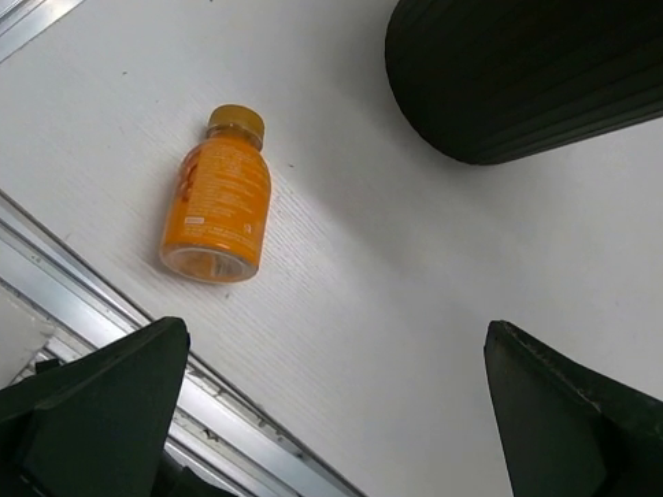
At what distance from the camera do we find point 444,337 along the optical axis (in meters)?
0.457

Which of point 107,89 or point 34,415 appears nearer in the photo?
point 34,415

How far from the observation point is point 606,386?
0.300ft

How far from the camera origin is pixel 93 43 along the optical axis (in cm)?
38.7

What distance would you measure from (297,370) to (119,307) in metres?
0.136

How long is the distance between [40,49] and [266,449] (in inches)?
12.66

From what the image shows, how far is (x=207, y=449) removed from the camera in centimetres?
38.3

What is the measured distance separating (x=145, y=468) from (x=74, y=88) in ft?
1.088

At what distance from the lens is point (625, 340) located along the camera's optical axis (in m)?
0.534

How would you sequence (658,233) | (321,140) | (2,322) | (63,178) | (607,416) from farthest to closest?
(658,233), (321,140), (63,178), (2,322), (607,416)

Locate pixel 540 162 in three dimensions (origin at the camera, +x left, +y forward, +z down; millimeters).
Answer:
(-204, 520, -84)

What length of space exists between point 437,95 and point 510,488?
1.125ft

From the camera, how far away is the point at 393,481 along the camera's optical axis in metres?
0.425

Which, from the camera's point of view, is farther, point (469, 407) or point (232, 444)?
point (469, 407)

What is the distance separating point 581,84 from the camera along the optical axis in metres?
0.308

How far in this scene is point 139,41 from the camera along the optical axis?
0.398m

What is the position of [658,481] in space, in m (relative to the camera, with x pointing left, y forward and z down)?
(-0.040, 0.062, 0.028)

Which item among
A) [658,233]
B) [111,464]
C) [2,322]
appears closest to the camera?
[111,464]

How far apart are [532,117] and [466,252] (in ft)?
0.474

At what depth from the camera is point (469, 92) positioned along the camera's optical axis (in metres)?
0.375

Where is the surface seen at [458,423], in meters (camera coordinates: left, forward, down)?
(-0.109, 0.452, 0.151)

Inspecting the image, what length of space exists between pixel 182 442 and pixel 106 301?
112 millimetres

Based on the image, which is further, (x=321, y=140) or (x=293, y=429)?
(x=321, y=140)
